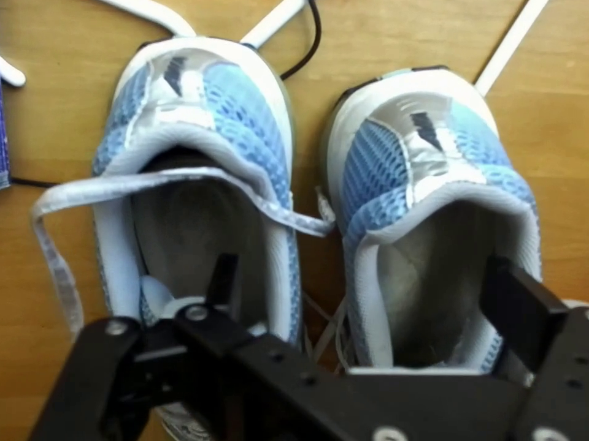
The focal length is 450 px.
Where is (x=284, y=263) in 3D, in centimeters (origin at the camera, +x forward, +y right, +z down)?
(15.8, -0.3, 1.5)

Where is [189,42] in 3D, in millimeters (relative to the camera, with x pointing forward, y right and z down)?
(181, -43, -72)

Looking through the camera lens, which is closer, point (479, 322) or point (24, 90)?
point (479, 322)

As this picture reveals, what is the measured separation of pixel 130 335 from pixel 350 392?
0.174 feet

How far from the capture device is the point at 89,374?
89 millimetres

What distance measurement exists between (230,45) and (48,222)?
146mm

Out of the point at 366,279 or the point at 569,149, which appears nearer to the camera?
the point at 366,279

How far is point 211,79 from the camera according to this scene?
0.475 feet

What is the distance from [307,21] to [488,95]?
0.10 metres

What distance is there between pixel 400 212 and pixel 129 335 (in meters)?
0.09

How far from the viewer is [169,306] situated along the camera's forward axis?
0.568 feet

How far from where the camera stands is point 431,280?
219mm

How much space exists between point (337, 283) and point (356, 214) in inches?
4.78

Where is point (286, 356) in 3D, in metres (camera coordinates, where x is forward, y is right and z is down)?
(0.091, -0.002, 0.028)

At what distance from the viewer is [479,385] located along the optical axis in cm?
9.4

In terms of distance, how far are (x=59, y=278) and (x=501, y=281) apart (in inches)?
5.42

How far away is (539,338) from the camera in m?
0.13

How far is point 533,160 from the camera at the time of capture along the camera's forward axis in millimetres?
258

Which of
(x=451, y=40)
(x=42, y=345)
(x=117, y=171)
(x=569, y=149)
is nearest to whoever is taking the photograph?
(x=117, y=171)

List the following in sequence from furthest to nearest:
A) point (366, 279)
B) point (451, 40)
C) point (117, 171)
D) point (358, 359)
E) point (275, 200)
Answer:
point (451, 40)
point (358, 359)
point (366, 279)
point (275, 200)
point (117, 171)

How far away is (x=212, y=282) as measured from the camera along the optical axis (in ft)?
0.44

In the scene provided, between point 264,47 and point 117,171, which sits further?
point 264,47

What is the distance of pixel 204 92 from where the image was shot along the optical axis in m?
0.14
